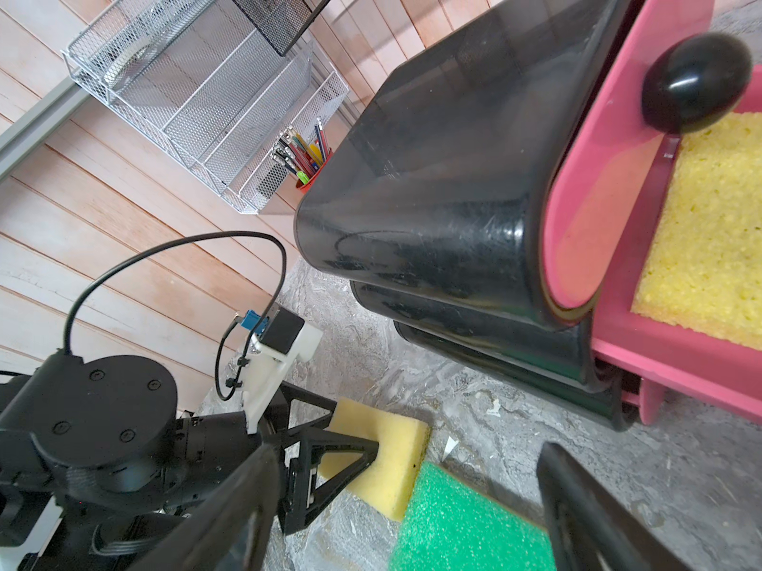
With pixel x growing to the right, is the x of the yellow sponge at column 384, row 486 minus the x of the black knob positive or negative?
negative
If the yellow sponge were moved slightly rightward in the frame, would it get farther from the black knob in the image?
no
Lowering the maximum range of a depth filter until one of the black knob or the yellow sponge is dropped, which goes first?
the yellow sponge
Is the sign of range_to(the black knob) minus range_to(the yellow sponge) positive or negative?
negative
